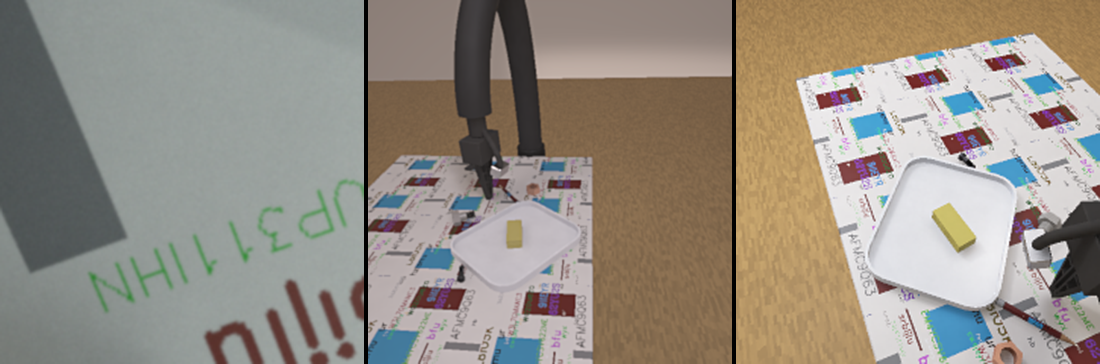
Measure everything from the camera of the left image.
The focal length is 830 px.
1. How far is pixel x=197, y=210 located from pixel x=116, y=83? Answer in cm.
1.7 cm
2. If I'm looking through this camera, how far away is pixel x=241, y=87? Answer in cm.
9.8 cm
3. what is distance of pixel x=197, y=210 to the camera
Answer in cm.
10.2 cm
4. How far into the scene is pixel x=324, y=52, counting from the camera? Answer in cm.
9.7 cm
